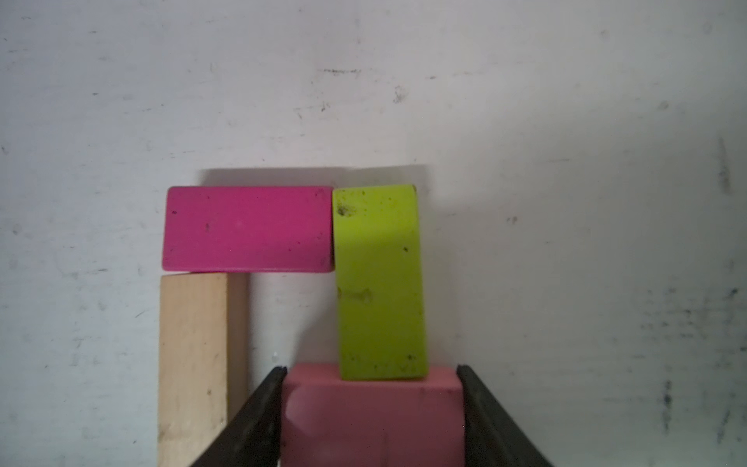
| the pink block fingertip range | 1.3 cm |
